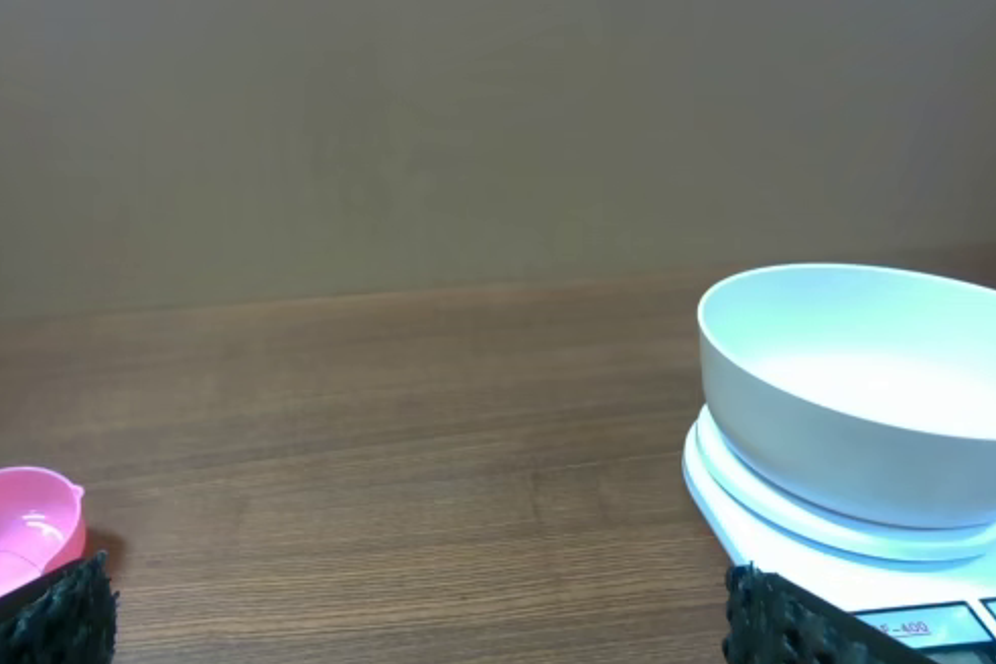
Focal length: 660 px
**Question:** If you faced the camera, which of your ears, left or right, would be farther from the white bowl @ x=895, y=376?
A: left
B: right
**Answer:** B

**Question:** To reach the white scale @ x=968, y=589 from the image centre, should the gripper move away from or towards the image's right edge?
A: away from
B: towards
**Answer:** B

**Question:** Which image direction, left or right, takes a centred tool away from the white scale @ x=968, y=589?
A: right
B: left
**Answer:** B

